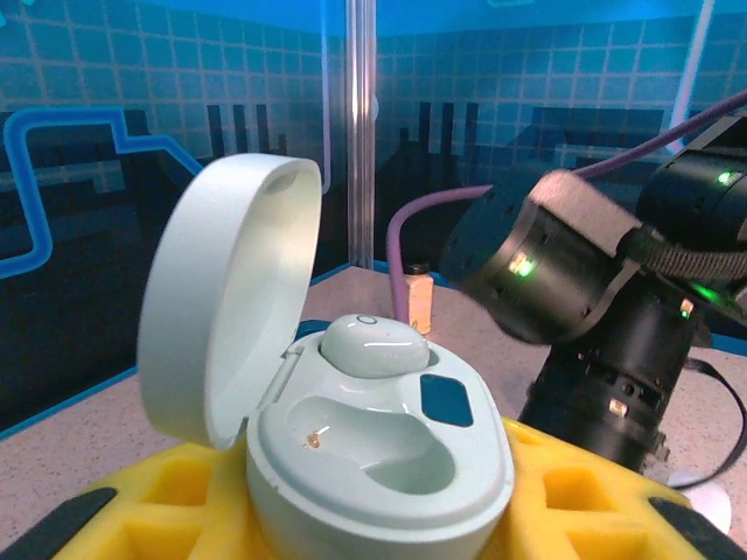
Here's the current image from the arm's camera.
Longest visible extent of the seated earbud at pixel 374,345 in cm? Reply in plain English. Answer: It measures roughly 2.1 centimetres.
